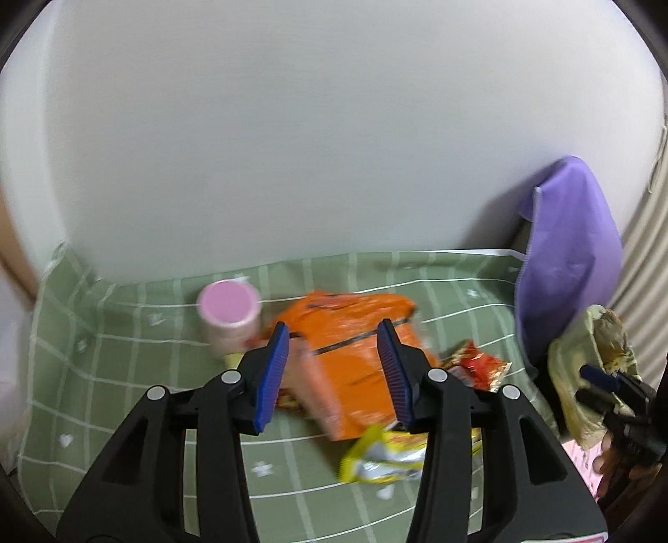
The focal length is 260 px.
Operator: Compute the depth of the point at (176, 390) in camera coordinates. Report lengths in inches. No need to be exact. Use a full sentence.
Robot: The camera sees the point at (176, 390) at a depth of 7 inches.
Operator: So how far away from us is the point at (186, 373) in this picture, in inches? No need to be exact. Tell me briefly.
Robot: The depth of the point at (186, 373) is 8 inches.
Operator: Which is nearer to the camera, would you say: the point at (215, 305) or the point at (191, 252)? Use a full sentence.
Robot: From the camera's viewpoint, the closer of the point at (215, 305) and the point at (191, 252) is the point at (215, 305).
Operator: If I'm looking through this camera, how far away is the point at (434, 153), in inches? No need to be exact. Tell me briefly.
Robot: The point at (434, 153) is at a depth of 9 inches.
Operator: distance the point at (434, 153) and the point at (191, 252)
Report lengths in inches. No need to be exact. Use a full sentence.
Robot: The estimated distance from the point at (191, 252) to the point at (434, 153) is 10 inches.
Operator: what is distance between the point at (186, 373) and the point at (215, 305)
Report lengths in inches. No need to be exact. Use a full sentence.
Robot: The point at (186, 373) and the point at (215, 305) are 3 inches apart.
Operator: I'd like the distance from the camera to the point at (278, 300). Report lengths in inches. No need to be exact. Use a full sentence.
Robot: In camera coordinates, the point at (278, 300) has a depth of 11 inches.
